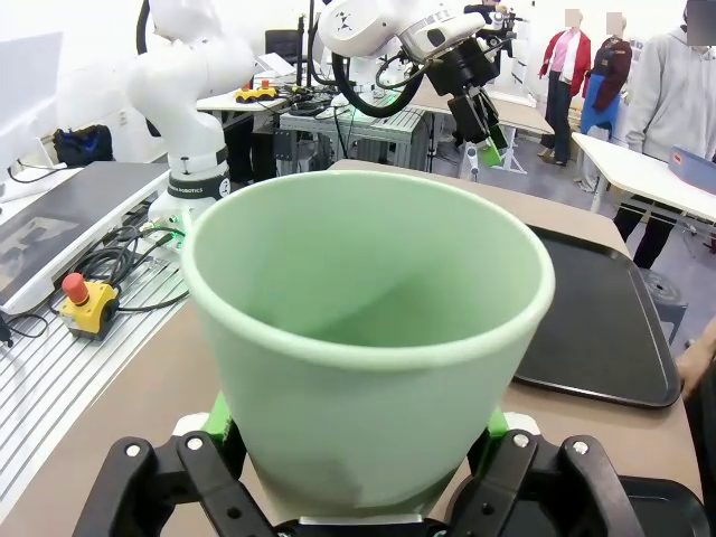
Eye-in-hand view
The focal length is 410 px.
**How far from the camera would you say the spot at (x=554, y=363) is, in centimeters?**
~39.6 cm

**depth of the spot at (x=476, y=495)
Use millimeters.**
~76 mm

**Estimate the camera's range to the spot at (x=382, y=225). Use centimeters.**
~11.9 cm

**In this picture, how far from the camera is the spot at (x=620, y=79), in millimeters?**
~2453 mm

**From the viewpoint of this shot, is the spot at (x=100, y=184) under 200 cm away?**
Yep

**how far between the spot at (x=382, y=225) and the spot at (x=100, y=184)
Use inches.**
~41.4 in

